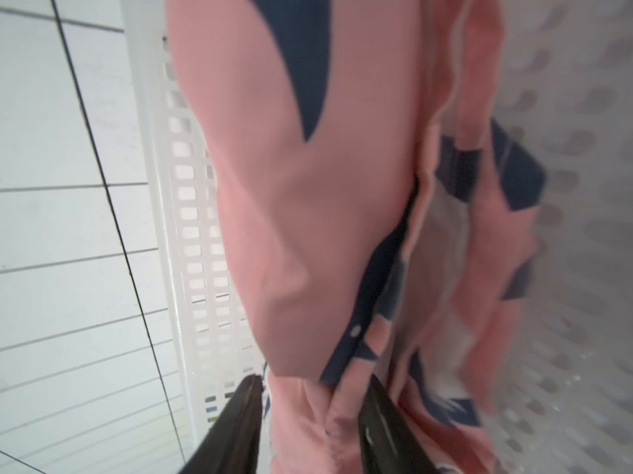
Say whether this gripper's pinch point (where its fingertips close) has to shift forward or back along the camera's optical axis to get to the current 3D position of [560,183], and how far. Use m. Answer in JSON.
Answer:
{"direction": "back", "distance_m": 0.021}

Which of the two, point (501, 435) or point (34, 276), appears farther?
point (34, 276)

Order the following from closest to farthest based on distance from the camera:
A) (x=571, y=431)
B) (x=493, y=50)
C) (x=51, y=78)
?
(x=493, y=50) < (x=571, y=431) < (x=51, y=78)

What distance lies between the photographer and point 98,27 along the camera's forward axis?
12.5 cm

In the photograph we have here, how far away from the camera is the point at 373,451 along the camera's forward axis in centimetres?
7.6

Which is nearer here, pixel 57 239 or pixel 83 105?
pixel 83 105

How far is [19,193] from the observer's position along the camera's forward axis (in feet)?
0.503

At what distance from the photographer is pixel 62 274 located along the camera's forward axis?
0.645 feet

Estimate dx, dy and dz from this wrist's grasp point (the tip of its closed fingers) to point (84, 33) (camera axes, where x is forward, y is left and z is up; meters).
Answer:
(0.030, 0.109, 0.141)

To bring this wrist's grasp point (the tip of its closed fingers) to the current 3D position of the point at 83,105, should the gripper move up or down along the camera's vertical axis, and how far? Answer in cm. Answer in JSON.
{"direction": "up", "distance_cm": 11.7}

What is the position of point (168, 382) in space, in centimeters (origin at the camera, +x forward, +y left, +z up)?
(35.7, 20.0, -18.4)

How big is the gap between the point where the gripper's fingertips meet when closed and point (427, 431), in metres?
0.045

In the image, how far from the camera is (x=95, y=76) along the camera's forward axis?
0.136 meters

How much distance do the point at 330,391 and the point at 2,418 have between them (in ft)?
1.254

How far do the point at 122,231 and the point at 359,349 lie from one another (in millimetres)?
198

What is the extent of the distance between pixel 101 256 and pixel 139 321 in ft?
0.297

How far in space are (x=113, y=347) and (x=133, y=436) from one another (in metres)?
0.253

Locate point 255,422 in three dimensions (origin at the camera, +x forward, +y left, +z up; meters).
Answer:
(0.086, 0.020, -0.056)

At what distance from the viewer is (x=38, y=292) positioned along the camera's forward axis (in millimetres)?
197

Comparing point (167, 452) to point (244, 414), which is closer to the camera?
point (244, 414)

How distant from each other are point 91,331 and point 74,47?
0.737 feet

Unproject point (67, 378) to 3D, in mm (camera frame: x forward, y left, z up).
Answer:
(266, 252, -134)

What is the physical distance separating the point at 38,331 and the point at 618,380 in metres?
0.347

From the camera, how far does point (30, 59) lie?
0.122 m

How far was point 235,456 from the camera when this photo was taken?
6.9 cm

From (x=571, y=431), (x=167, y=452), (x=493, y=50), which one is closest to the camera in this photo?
(x=493, y=50)

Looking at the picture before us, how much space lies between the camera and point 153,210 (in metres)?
0.191
